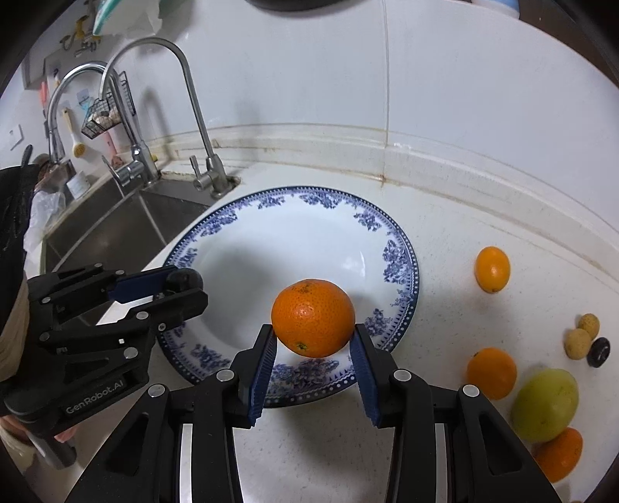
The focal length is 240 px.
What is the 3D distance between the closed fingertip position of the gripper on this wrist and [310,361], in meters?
0.019

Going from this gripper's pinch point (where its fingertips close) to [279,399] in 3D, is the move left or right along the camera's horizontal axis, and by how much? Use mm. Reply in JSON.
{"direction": "left", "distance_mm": 19}

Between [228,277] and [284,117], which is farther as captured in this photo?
[284,117]

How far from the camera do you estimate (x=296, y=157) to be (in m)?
0.319

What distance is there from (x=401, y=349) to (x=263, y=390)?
95 millimetres

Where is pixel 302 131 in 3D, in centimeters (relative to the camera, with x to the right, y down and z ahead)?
(-1.4, -18.9, 29.7)

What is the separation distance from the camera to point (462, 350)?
131mm

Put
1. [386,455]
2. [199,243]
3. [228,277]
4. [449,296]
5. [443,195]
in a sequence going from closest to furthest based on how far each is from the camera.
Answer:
[386,455] < [449,296] < [228,277] < [199,243] < [443,195]

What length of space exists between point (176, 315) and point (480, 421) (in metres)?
0.148

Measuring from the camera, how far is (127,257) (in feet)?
0.854

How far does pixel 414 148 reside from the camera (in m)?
0.239

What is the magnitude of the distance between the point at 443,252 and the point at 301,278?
0.417 feet

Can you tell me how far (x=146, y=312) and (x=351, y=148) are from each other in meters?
0.277

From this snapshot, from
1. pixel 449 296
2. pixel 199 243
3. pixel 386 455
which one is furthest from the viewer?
pixel 199 243

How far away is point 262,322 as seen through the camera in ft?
0.516

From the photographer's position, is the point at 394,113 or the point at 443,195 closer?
the point at 394,113

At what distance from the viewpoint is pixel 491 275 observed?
14.5cm

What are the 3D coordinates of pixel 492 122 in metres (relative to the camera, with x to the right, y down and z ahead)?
(0.191, -0.152, 0.163)

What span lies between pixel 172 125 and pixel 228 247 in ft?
1.431

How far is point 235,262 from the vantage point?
0.654 ft

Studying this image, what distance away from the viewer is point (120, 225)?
13.08 inches

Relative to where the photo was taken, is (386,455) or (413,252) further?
(413,252)

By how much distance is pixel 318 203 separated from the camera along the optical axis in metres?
0.237

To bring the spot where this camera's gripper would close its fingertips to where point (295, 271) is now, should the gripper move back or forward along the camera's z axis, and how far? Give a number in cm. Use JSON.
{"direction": "forward", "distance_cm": 5.7}

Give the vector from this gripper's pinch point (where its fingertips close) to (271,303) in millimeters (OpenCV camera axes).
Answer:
(-30, -10, 39)

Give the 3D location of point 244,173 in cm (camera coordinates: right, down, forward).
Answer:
(-10.4, -14.2, 33.4)
